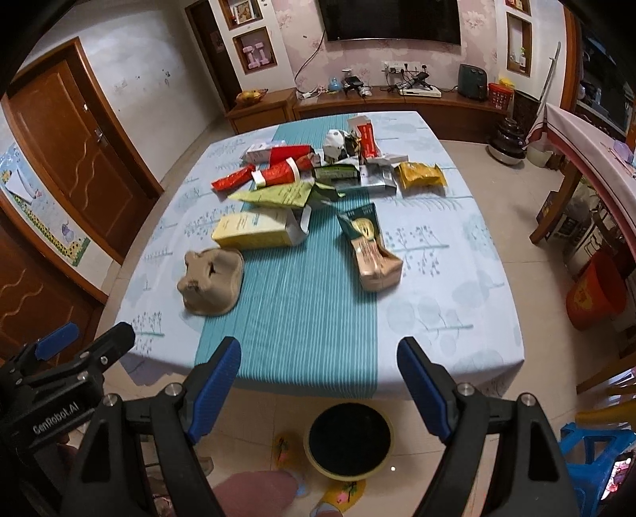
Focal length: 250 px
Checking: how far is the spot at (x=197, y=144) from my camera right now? 2398mm
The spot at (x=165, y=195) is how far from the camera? 1928mm
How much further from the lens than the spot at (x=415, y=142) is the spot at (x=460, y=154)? 987mm
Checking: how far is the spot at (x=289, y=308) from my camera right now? 294mm
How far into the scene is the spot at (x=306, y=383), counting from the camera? 245mm
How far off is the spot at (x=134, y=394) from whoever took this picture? 915mm
